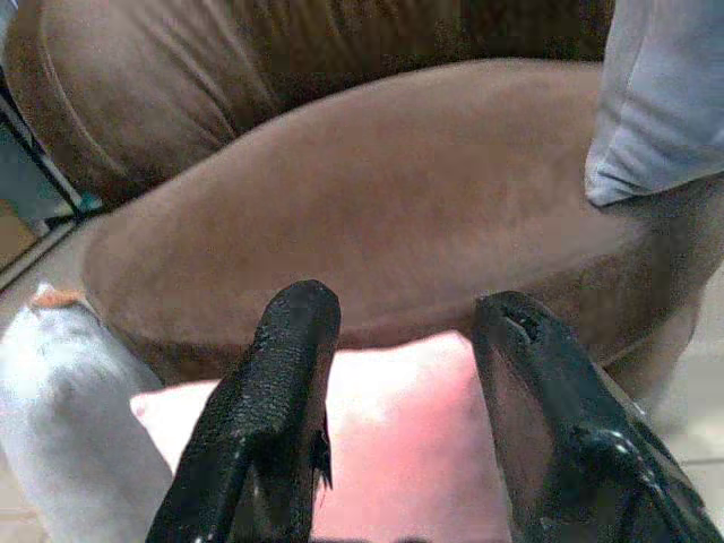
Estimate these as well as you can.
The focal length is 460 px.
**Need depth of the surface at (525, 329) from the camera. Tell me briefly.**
Around 7.7 cm.

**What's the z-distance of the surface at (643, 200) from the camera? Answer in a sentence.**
The depth is 32.4 cm.

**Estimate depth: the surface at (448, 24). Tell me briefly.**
Somewhere near 65.5 cm.

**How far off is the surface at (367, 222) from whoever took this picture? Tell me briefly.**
Roughly 36.6 cm.

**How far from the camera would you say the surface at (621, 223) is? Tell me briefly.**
Around 31.7 cm.

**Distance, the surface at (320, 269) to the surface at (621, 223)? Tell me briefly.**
About 21.7 cm apart.

